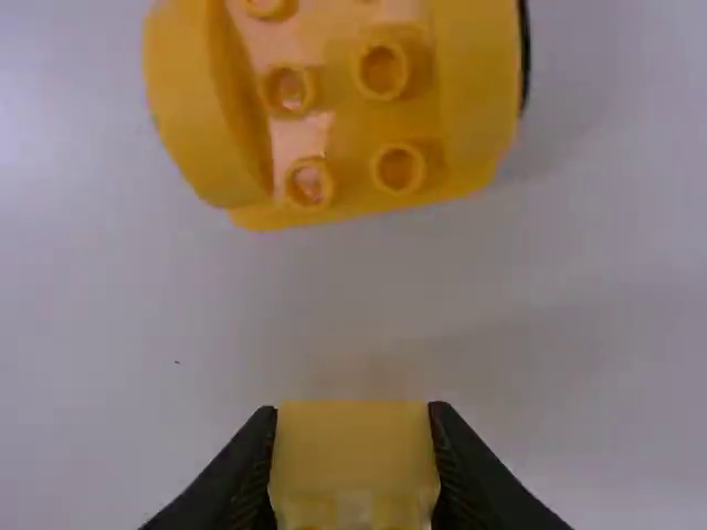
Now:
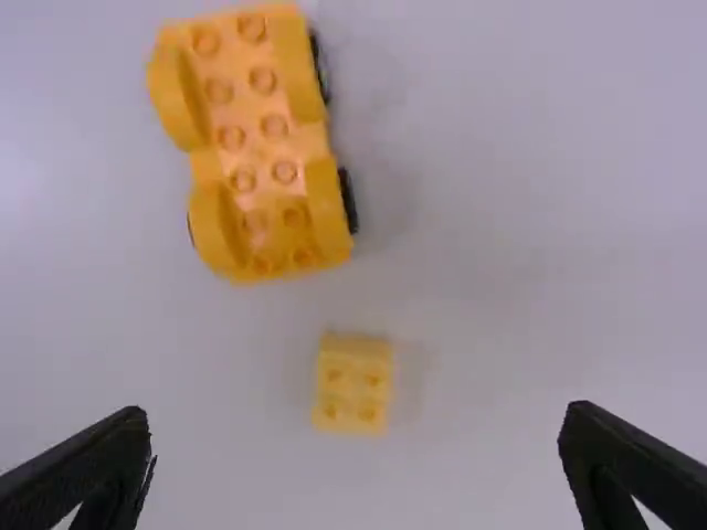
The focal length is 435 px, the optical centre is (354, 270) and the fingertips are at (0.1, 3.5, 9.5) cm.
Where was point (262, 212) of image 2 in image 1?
[316, 66]
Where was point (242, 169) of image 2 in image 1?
out of view
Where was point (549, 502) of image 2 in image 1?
out of view
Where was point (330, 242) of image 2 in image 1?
[472, 128]
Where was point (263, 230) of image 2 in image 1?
[316, 108]
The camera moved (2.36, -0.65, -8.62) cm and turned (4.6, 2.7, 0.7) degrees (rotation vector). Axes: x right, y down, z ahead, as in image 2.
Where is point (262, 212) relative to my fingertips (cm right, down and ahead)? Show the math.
Same point in image 1: (316, 66)
Lens distortion: small
With the camera's turn undone = (316, 66) rotated by (-4.6, -2.7, -0.7) degrees = (295, 107)
Disparity in y = 107 - 212 = -105 px
Pixels from centre = 107 - 270 = -163 px
Depth = (focal length · move down - pixels from centre · move ahead) / disparity = (435 · (-0.65) - (-163) · (-8.62)) / (-105) = (-282.75 - 1405.06) / (-105) = -1687.81 / (-105) = 16.1 cm
Right of the camera = (x - centre x) · depth / focal length = (262 - 354) · 16.1 / 435 = -3.4 cm
Down from the camera = (y - centre y) · depth / focal length = (212 - 270) · 16.1 / 435 = -2.1 cm
From the fingertips = (right, down, depth) - fingertips = (-3.4, -2.1, 16.1) - (0.1, 3.5, 9.5) = (-3.5, -5.6, 6.6) cm
Would closing now pinch that exact spot? no
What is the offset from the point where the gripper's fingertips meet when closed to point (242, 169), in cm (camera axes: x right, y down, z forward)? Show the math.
Same point in image 1: out of view, so can't triangulate
Depth by eye ≈ 15.1 cm
Right of the camera = (x - centre x) · depth / focal length = (242 - 354) · 15.1 / 435 = -3.9 cm
Down from the camera = (y - centre y) · depth / focal length = (169 - 270) · 15.1 / 435 = -3.5 cm
From the fingertips = (right, down, depth) - fingertips = (-3.9, -3.5, 15.1) - (0.1, 3.5, 9.5) = (-4.0, -7.0, 5.6) cm
Would closing now pinch that exact spot? no
